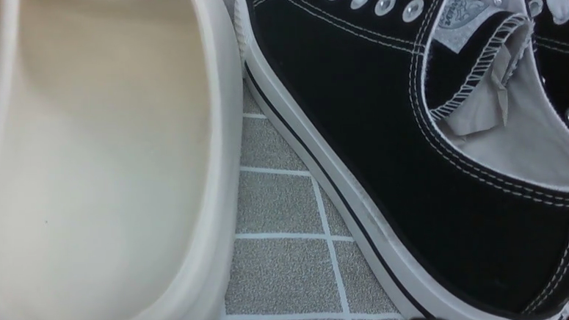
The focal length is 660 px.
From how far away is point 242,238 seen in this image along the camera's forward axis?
0.297m

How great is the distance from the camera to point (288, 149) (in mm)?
350

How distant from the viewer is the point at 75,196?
277 millimetres

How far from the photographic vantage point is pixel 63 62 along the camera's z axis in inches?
12.71

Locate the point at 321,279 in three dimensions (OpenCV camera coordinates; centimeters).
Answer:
(1.6, 5.2, 28.9)

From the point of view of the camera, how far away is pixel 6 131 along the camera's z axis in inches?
10.40

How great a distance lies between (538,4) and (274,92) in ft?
0.437

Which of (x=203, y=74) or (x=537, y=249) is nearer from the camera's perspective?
(x=537, y=249)

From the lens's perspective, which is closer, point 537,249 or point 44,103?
point 537,249

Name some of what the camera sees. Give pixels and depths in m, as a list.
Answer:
- black sneaker (440, 153): 0.251 m

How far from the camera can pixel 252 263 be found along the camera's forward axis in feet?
0.941

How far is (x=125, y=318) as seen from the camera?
0.238 m

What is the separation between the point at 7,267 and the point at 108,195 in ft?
0.190

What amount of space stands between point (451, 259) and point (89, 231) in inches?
5.67

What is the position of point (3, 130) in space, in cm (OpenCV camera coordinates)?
(-11.2, -1.2, 26.0)

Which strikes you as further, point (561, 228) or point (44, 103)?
point (44, 103)

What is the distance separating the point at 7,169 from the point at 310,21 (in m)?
0.154

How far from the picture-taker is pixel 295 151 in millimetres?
342
